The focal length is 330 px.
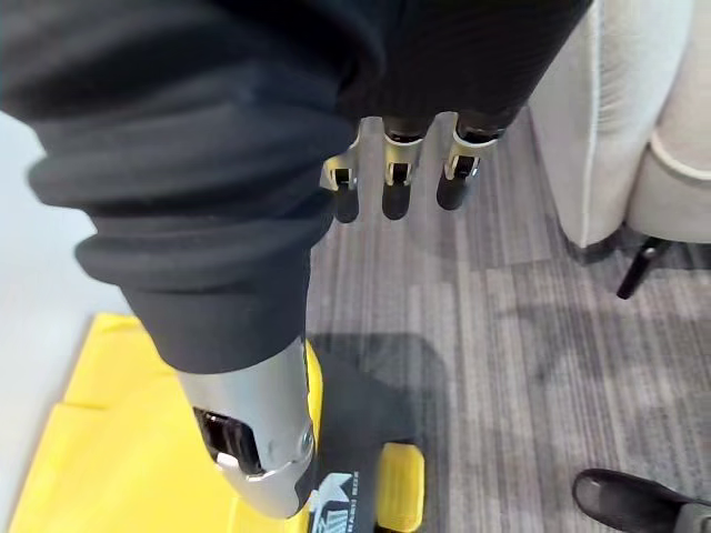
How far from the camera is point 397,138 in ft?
0.485

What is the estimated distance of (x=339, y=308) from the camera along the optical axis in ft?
2.412

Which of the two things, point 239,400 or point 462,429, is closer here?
point 239,400

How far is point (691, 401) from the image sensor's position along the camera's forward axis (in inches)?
17.55

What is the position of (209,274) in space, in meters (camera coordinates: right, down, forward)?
(-0.020, -0.001, 0.049)

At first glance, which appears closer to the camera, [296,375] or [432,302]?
[296,375]

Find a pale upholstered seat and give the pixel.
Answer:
(644, 122)

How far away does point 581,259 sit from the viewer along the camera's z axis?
0.569m

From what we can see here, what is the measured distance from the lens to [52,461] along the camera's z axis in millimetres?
287

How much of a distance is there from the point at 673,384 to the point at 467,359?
275 millimetres

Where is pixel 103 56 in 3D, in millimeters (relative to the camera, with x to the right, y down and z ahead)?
(-26, -24, 35)

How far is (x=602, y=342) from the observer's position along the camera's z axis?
0.515m

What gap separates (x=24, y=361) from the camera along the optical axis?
350 mm

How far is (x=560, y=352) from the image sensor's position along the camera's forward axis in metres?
0.531

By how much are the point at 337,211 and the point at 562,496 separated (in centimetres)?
54.2

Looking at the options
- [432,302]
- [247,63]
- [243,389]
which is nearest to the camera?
[247,63]

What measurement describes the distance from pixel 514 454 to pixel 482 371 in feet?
0.413

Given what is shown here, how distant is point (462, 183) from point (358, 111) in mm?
106
